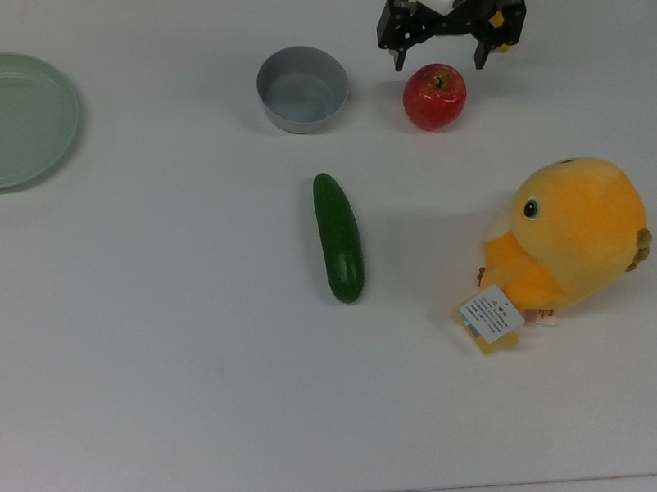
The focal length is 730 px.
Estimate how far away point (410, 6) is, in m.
0.766
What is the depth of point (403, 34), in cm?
81.8
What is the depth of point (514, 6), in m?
0.763
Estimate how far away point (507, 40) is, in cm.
80.4
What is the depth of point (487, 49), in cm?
81.9
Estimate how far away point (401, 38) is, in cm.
81.2
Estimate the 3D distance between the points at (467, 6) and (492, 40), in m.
0.100
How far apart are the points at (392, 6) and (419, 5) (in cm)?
2.9
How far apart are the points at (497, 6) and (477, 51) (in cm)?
8.5
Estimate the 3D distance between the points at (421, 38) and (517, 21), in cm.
10.1
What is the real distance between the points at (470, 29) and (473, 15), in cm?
4.7
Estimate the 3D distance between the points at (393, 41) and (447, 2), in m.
0.162
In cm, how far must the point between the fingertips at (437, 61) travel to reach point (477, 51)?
4.5
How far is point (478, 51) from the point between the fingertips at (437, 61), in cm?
4.7
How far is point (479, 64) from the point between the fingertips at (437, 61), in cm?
4.7
